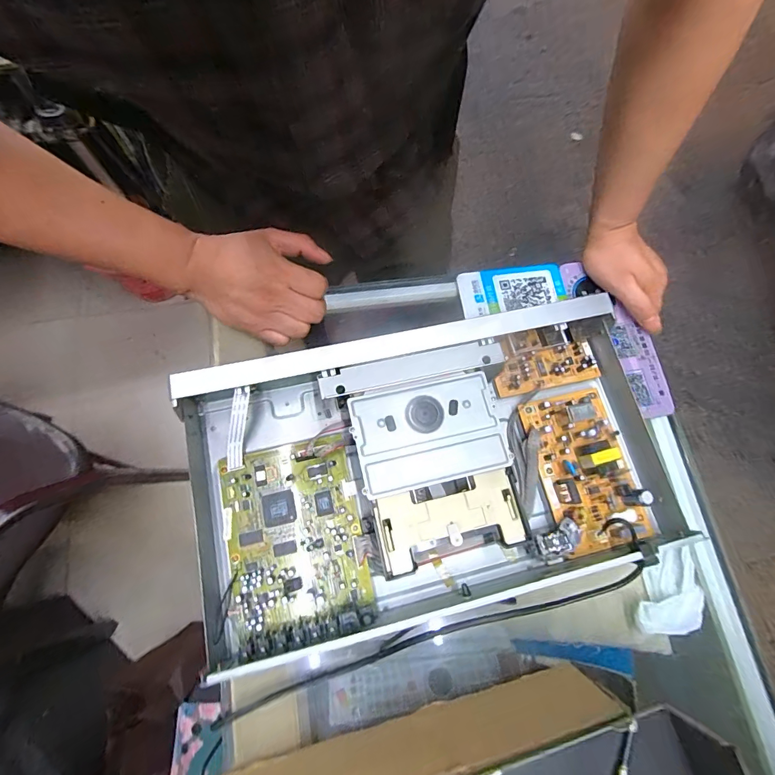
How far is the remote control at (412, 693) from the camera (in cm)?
46.6
